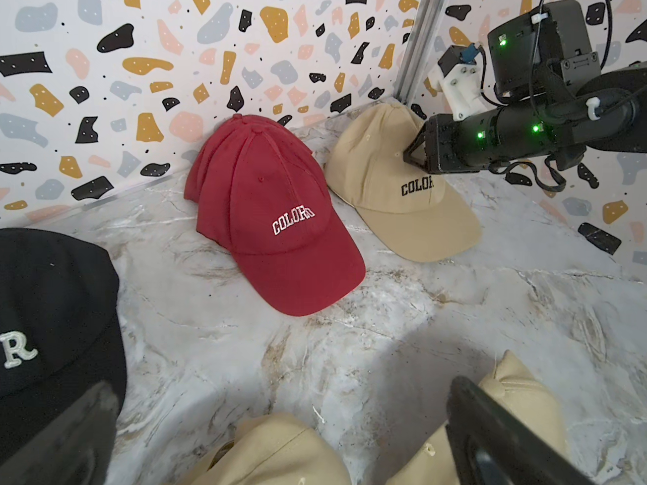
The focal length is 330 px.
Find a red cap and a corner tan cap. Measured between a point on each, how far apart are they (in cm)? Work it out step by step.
Red cap: pixel (266, 212), depth ≈ 42.0 cm
Corner tan cap: pixel (409, 205), depth ≈ 49.4 cm
Difference across the image ≈ 20.9 cm
Depth difference = 49.4 - 42.0 = 7.4 cm
Distance = √(difference across the image² + depth difference²) = √(20.9² + 7.4²) = 22.2 cm
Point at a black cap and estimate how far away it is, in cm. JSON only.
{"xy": [12, 300], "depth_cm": 31.8}
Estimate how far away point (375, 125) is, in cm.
50.2
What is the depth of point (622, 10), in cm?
44.1
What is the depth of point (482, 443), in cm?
7.8
